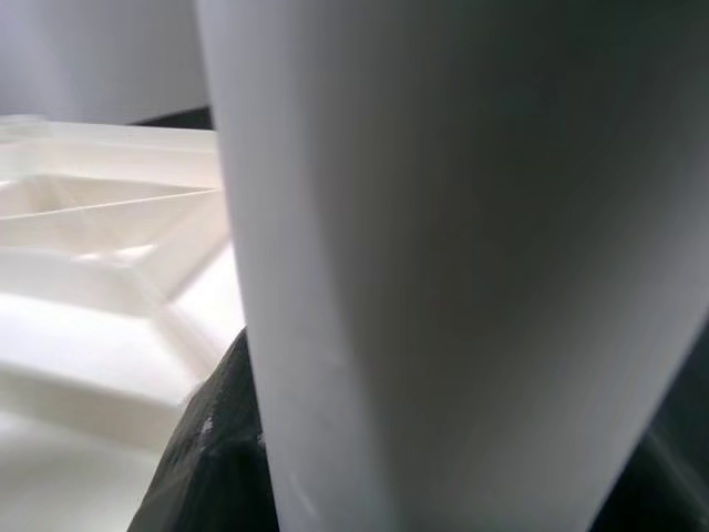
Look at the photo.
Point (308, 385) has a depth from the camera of 2.3 in.
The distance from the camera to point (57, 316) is 9.3 in.
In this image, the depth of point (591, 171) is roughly 1.7 in.
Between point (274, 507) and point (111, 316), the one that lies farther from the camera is point (111, 316).
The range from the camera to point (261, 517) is 2.4 in.
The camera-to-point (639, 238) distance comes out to 1.9 in.
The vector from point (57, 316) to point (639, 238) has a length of 10.5 in.
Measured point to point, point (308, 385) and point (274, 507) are 0.8 in apart.
